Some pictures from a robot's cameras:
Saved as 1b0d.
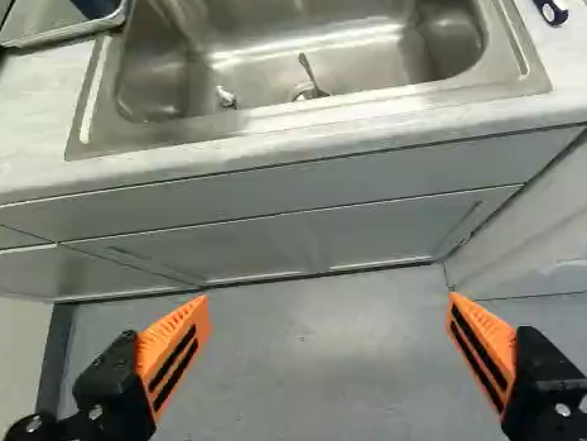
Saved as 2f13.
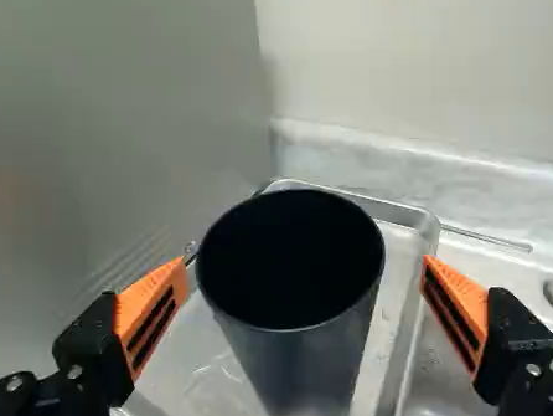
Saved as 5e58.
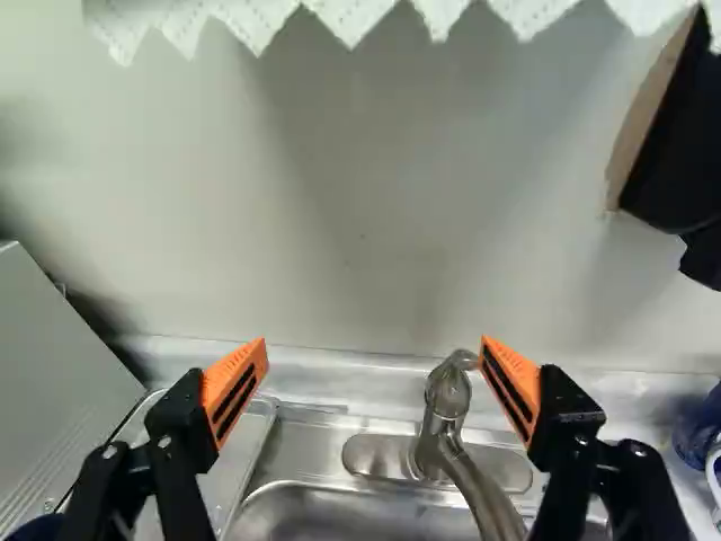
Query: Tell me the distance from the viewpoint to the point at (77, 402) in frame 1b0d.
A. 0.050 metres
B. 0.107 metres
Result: B. 0.107 metres
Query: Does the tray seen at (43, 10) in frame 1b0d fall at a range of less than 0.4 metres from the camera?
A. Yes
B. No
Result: B. No
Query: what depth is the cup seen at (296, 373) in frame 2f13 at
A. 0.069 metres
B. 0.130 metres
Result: B. 0.130 metres
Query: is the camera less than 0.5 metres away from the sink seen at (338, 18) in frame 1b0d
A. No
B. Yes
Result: A. No
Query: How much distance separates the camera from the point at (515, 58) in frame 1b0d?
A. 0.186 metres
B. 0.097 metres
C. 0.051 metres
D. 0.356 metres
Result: D. 0.356 metres
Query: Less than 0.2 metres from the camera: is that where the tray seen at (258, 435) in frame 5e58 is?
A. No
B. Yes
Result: A. No
